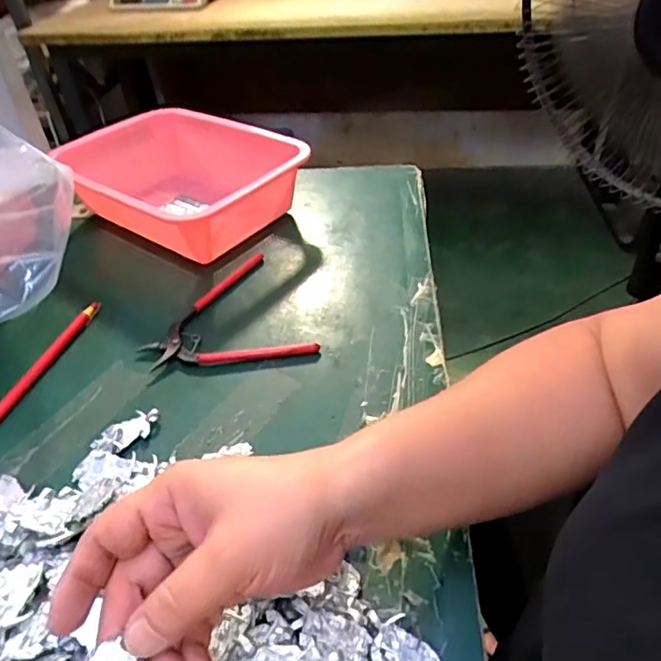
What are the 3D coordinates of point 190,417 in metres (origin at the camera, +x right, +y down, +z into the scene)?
(-0.105, 0.065, 0.410)

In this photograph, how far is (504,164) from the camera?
2.42m

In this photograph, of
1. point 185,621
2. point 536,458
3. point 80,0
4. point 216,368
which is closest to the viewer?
point 185,621

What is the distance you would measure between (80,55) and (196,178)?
1.23 m

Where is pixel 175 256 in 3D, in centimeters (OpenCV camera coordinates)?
(-16.0, -7.6, 56.4)

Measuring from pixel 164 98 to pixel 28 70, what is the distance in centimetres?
44.5

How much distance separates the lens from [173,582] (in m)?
0.21

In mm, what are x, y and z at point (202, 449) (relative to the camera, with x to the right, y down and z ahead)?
(-91, 84, 387)

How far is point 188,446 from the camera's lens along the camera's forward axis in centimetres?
38.9

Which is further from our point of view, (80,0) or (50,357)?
(80,0)

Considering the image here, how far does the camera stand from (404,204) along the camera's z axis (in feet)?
2.05

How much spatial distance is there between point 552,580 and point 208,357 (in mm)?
303

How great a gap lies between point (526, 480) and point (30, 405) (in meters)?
0.37

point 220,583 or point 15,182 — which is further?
point 15,182

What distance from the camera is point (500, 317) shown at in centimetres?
155.8

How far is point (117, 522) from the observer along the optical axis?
0.743 feet

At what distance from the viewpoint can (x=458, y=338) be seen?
1.48 metres

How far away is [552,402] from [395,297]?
0.23 meters

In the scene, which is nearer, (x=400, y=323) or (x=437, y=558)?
(x=437, y=558)

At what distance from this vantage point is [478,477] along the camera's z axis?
27.6cm

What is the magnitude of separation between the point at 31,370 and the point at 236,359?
177mm

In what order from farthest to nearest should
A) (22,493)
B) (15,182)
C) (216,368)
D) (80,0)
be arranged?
(80,0) → (15,182) → (216,368) → (22,493)

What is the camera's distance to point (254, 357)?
0.45 metres
